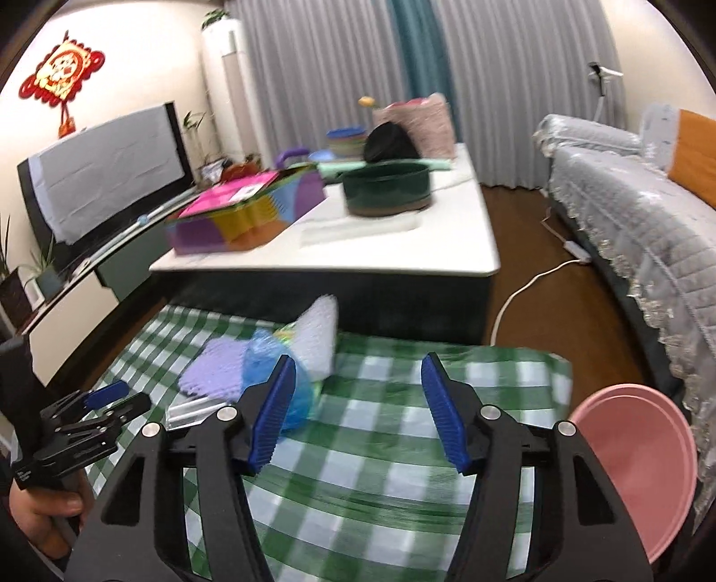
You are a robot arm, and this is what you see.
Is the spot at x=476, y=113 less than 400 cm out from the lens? yes
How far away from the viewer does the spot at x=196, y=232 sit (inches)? roughly 15.0 in
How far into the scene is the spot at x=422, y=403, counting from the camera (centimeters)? roughly 24.5 cm
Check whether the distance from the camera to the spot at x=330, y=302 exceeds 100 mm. yes
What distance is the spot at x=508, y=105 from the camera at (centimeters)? roughly 135.3 cm
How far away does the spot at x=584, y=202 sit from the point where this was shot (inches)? roughly 30.5 in
